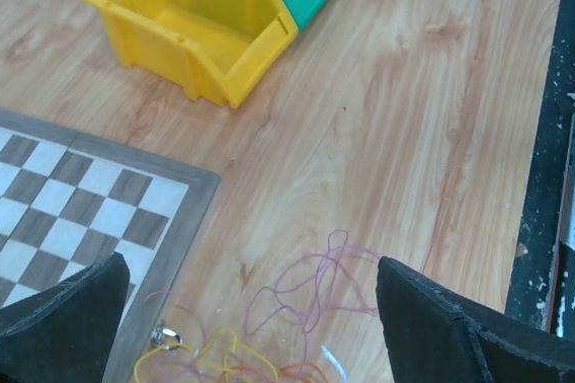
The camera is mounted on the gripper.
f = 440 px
To hold on to the part of the yellow bin at (199, 23) with a single half-width crop, which side should I cut away, right or left?
=> Right
Would the part of the chessboard at (14, 198) be in the half of this photo touching the neighbouring image if the neighbour went on the left?
=> Yes
